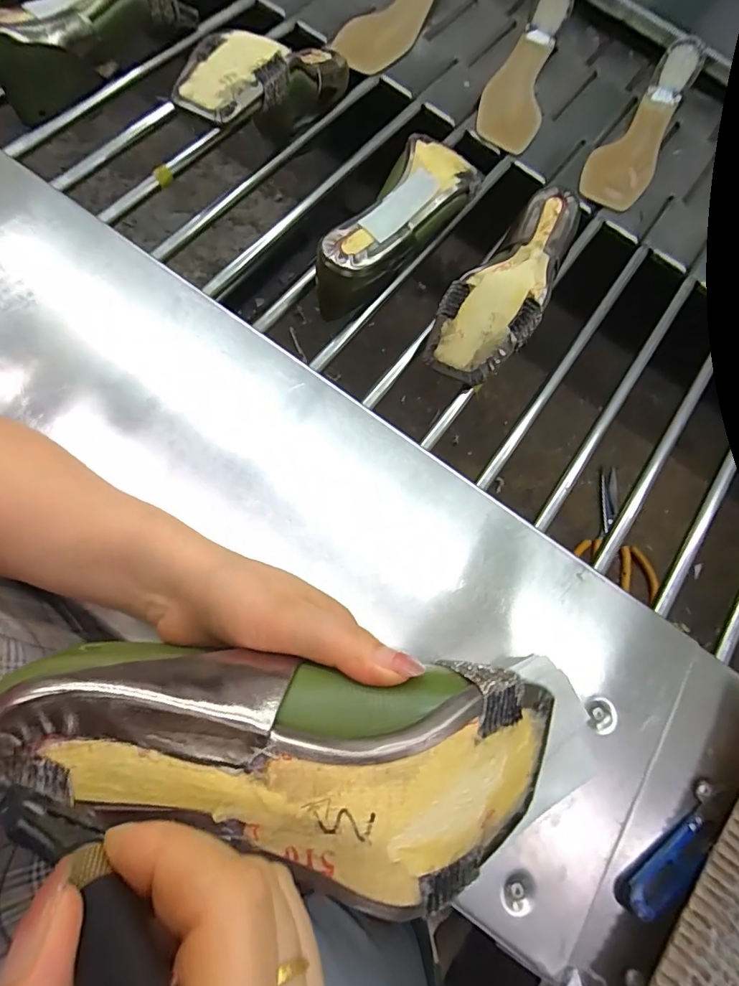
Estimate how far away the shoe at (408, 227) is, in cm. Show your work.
Edges: (456, 151), (319, 310)
True size parallel to the image plane ≈ 20.4 cm
Size in the image = √((456 − 319)² + (310 − 151)²) = 210 px
Focal length ≈ 480 px
Distance = focal length × true size / size in the image = 480 × 20.4 / 210 = 46.6 cm
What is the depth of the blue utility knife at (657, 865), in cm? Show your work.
Edges: (624, 909), (711, 827)
True size parallel to the image plane ≈ 7.8 cm
Size in the image = √((711 − 624)² + (909 − 827)²) = 120 px
Distance = focal length × true size / size in the image = 480 × 7.8 / 120 = 31.2 cm
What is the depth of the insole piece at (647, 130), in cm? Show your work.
Edges: (703, 45), (591, 202)
True size parallel to the image plane ≈ 22.9 cm
Size in the image = √((703 − 591)² + (202 − 45)²) = 193 px
Distance = focal length × true size / size in the image = 480 × 22.9 / 193 = 57.0 cm
